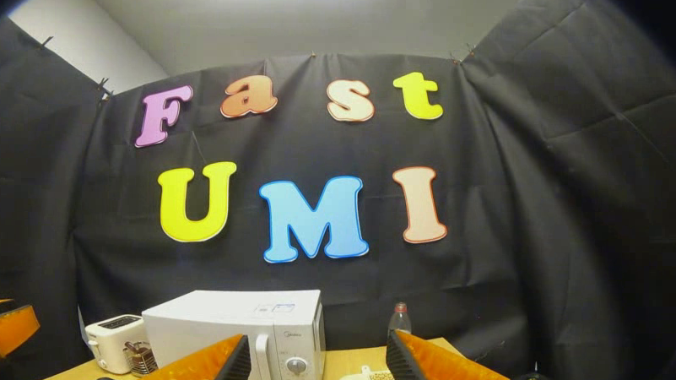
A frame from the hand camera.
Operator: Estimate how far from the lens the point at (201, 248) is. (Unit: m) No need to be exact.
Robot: about 0.82 m
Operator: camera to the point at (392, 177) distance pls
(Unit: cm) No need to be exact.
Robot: about 94 cm
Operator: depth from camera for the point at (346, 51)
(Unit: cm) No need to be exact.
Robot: about 115 cm
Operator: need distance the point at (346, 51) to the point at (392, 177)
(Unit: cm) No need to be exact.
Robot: about 75 cm
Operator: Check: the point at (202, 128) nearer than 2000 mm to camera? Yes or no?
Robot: yes
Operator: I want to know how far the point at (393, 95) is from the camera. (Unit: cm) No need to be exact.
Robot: about 105 cm
